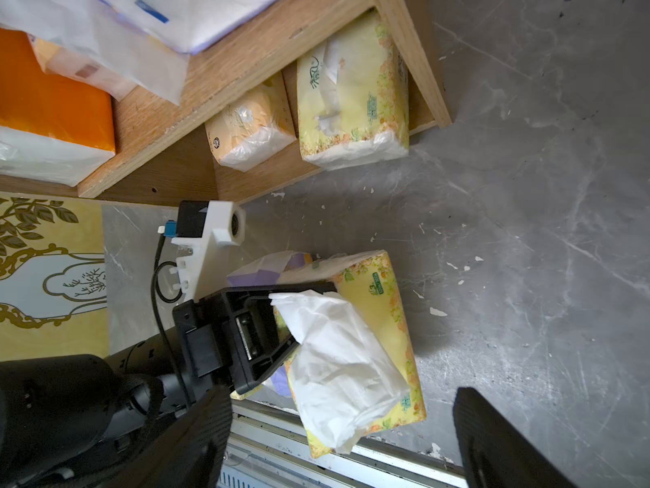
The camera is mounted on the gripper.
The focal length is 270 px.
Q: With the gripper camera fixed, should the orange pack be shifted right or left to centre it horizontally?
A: right
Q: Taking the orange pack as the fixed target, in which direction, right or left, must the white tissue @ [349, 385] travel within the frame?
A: left
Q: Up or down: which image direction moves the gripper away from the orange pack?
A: down
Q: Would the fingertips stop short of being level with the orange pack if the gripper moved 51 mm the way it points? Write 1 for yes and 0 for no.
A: 1
